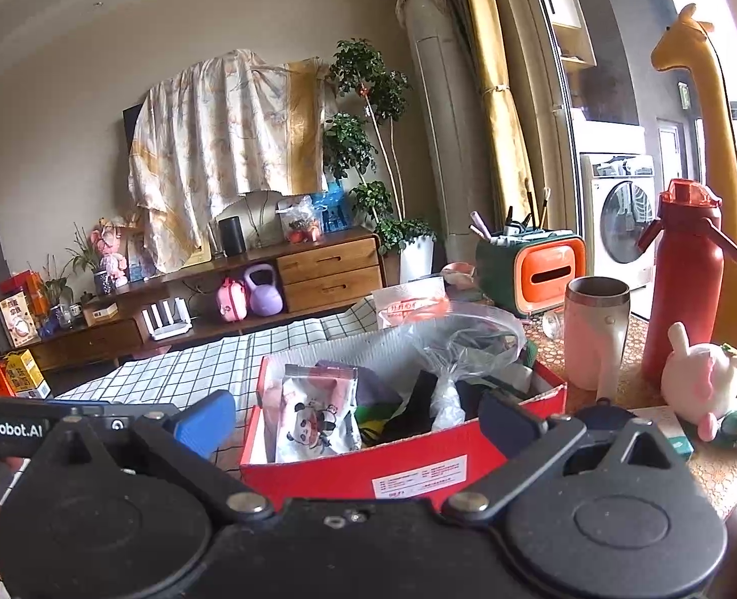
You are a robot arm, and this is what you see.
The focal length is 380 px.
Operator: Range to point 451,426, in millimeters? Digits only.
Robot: 298
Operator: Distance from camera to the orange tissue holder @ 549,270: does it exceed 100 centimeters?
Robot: no
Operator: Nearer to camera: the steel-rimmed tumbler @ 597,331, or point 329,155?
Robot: steel-rimmed tumbler @ 597,331
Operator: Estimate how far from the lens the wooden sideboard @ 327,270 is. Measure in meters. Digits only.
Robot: 1.895
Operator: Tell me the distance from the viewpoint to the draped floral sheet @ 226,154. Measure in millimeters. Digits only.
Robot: 1828
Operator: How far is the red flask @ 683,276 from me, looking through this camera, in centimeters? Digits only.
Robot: 34.0
